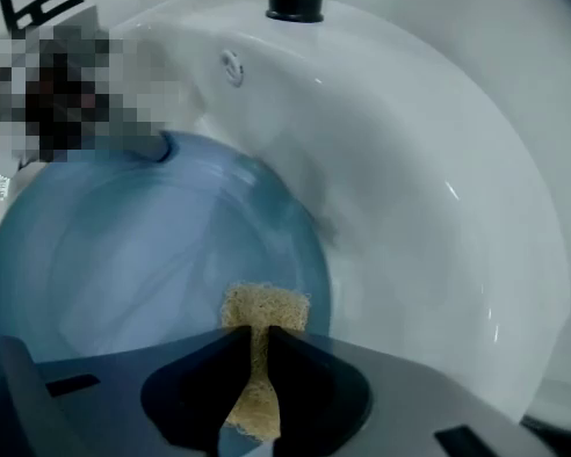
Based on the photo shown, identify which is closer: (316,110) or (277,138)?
(316,110)

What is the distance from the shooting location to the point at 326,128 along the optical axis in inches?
3.68

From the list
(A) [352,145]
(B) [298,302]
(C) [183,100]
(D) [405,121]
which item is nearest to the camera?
(D) [405,121]

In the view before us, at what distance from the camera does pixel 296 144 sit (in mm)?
118

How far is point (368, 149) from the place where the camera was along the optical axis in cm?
8.4

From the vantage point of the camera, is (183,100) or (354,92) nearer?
(354,92)

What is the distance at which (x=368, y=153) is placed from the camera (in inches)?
3.37

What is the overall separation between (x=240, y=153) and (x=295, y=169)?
2.84 inches

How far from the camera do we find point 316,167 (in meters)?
0.118

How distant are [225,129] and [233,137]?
16 mm

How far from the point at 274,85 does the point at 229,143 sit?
105mm

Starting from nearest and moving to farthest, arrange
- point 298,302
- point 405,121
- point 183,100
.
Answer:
point 405,121 < point 298,302 < point 183,100

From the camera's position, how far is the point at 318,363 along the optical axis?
0.201ft

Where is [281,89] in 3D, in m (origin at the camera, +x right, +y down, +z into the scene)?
(0.000, -0.088, 0.096)

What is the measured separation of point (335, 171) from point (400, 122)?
4.7cm

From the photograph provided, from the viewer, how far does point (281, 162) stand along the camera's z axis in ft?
0.472

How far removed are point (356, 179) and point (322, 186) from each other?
29mm

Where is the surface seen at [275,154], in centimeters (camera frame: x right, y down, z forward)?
(-0.7, -6.2, 14.3)

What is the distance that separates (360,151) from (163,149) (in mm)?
163

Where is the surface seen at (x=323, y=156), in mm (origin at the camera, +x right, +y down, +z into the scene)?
(24, -46, 108)

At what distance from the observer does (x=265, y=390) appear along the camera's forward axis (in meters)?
0.097

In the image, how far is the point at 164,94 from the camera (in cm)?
19.4
